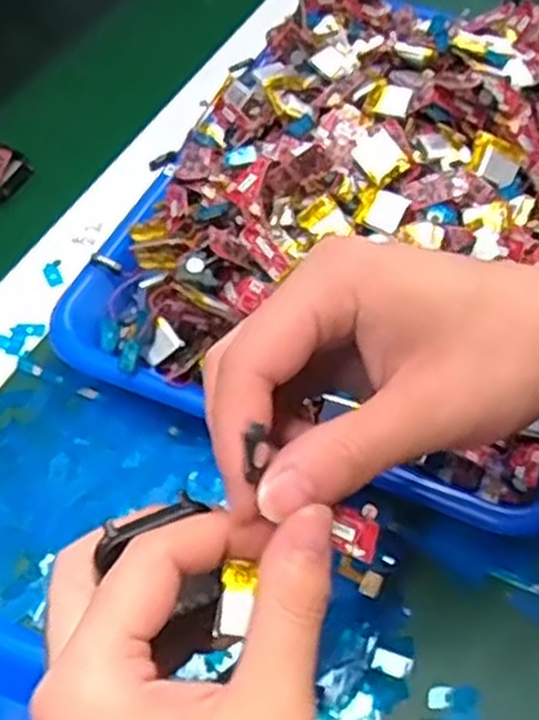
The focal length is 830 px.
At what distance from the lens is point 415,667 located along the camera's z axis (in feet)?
1.062

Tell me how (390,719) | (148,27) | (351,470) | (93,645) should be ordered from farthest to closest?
(148,27) → (390,719) → (351,470) → (93,645)

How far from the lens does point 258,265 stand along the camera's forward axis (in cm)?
36.9

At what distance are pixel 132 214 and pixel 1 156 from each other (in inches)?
4.54

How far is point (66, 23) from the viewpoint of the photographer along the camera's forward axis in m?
1.311

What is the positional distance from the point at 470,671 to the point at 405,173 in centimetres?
21.6

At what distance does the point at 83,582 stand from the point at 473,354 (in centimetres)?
13.1

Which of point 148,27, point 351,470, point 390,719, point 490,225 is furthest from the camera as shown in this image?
point 148,27

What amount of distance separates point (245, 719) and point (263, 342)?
10.0cm

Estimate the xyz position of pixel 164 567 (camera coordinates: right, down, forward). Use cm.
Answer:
(-2.8, 5.6, 22.7)

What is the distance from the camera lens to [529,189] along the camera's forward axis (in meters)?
0.415

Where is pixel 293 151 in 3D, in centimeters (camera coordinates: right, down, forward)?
(1.2, -9.9, 39.5)

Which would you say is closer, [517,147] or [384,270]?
[384,270]

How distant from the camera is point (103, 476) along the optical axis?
37.5 cm

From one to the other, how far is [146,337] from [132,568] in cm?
16.1

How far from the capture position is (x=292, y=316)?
0.786 feet

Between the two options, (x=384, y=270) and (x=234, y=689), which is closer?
(x=234, y=689)

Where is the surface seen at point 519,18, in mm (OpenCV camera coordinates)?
(151, -206, 488)

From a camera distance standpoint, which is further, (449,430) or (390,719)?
(390,719)

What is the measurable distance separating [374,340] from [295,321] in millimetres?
24

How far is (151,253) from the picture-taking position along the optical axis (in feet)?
1.281

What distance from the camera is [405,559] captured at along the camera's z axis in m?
0.350

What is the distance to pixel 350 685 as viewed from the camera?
12.62 inches
